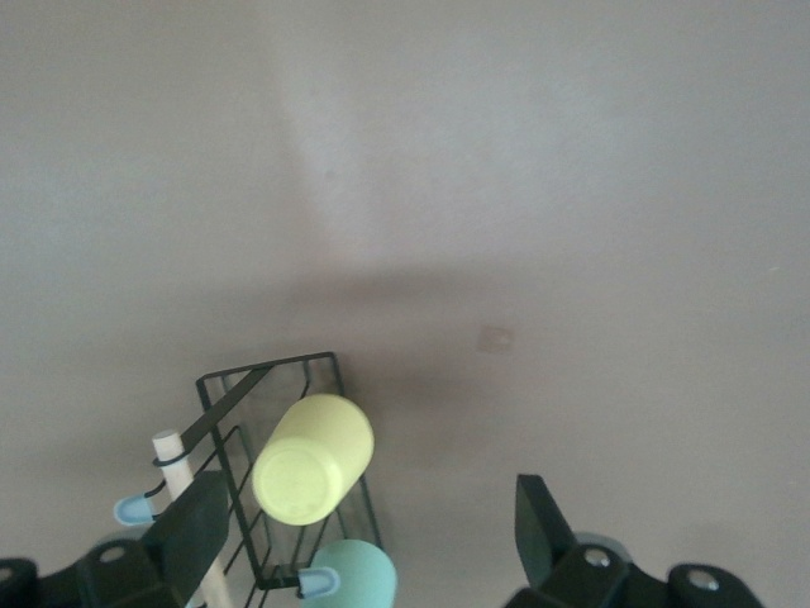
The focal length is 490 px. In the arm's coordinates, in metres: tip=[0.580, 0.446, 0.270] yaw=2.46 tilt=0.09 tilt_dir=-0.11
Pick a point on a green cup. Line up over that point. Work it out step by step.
Green cup: at (361, 580)
Where the gripper would land: (417, 321)
Offset right in the image ≈ -0.037 m
Offset up in the image ≈ -0.175 m
Image right, in the arm's axes = (cos(yaw), sin(yaw)) = (cos(2.46), sin(2.46)) = (-0.777, 0.630)
Image up, in the arm's axes = (-sin(yaw), cos(yaw)) = (-0.630, -0.777)
Move = offset right × image right + offset up × image up = -0.037 × (-0.777, 0.630) + (-0.175) × (-0.630, -0.777) = (0.139, 0.113) m
Goal = tip + move = (0.580, 0.446) + (0.139, 0.113) = (0.719, 0.559) m
Distance to move = √(0.139² + 0.113²) = 0.179 m
Lined up before moving (within 0.02 m)? 0.179 ≥ 0.02, so no
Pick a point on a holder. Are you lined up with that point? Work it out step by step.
Holder: at (260, 376)
Where the gripper would land: (417, 321)
Offset right in the image ≈ -0.130 m
Offset up in the image ≈ -0.040 m
Image right, in the arm's axes = (cos(yaw), sin(yaw)) = (cos(2.46), sin(2.46)) = (-0.777, 0.630)
Image up, in the arm's axes = (-sin(yaw), cos(yaw)) = (-0.630, -0.777)
Move = offset right × image right + offset up × image up = -0.130 × (-0.777, 0.630) + (-0.040) × (-0.630, -0.777) = (0.126, -0.051) m
Goal = tip + move = (0.580, 0.446) + (0.126, -0.051) = (0.706, 0.395) m
Distance to move = √(0.126² + (-0.051)²) = 0.136 m
Lined up (within 0.02 m)? 0.136 ≥ 0.02, so no
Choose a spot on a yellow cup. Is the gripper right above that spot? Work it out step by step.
Yellow cup: at (313, 459)
Where the gripper would land: (417, 321)
Offset right in the image ≈ -0.058 m
Offset up in the image ≈ -0.057 m
Image right, in the arm's axes = (cos(yaw), sin(yaw)) = (cos(2.46), sin(2.46)) = (-0.777, 0.630)
Image up, in the arm's axes = (-sin(yaw), cos(yaw)) = (-0.630, -0.777)
Move = offset right × image right + offset up × image up = -0.058 × (-0.777, 0.630) + (-0.057) × (-0.630, -0.777) = (0.081, 0.008) m
Goal = tip + move = (0.580, 0.446) + (0.081, 0.008) = (0.661, 0.454) m
Distance to move = √(0.081² + 0.008²) = 0.081 m
Lined up (within 0.02 m)? 0.081 ≥ 0.02, so no
